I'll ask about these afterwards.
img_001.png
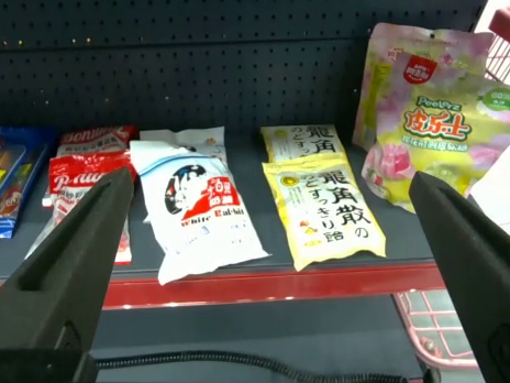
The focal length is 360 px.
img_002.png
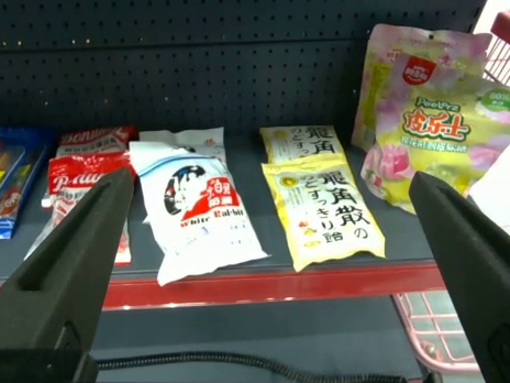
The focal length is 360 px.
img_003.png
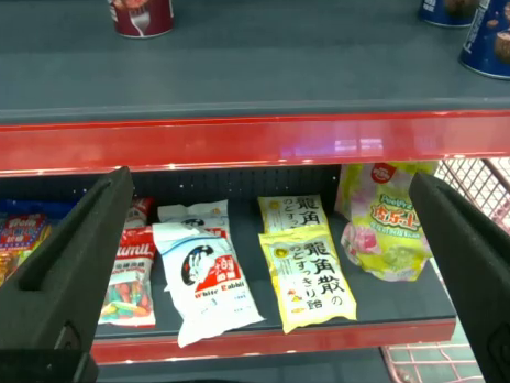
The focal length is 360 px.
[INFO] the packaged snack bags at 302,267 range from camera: 61.9 cm
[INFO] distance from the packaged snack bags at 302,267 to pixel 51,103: 46.1 cm
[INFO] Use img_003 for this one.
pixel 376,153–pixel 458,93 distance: 8.6 cm
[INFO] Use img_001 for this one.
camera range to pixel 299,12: 51.6 cm
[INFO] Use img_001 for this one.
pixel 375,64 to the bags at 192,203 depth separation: 7.1 cm
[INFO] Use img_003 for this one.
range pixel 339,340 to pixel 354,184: 25.5 cm
